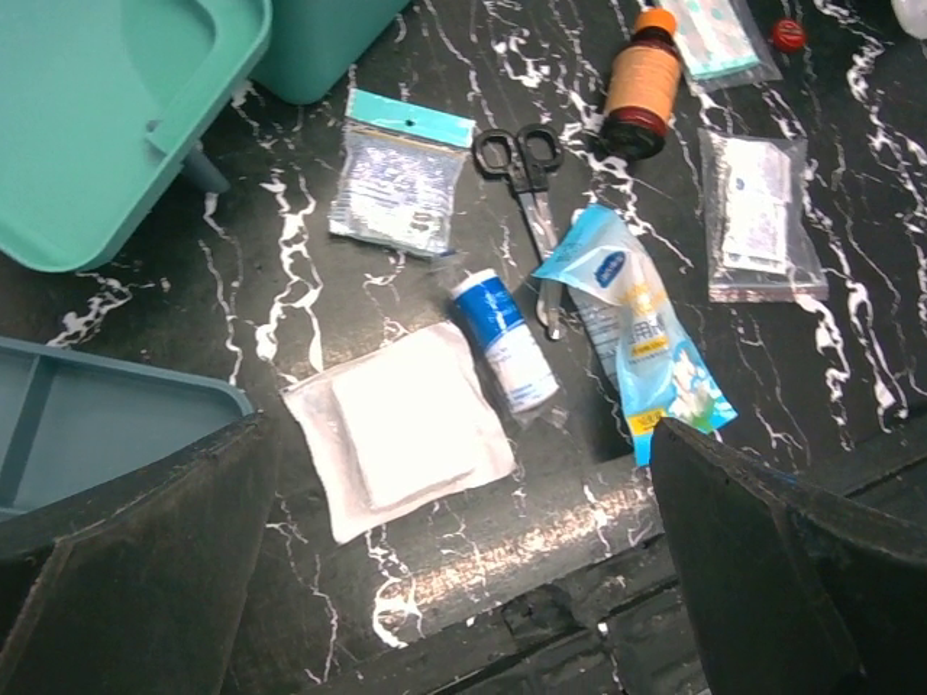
<question>Swiping the bottle at 643,86 away from the gripper: left or right, from the camera's view?</question>
<answer>right</answer>
<question>Swiping the bottle at 643,86 away from the gripper: left or right, from the camera's view?</question>
<answer>right</answer>
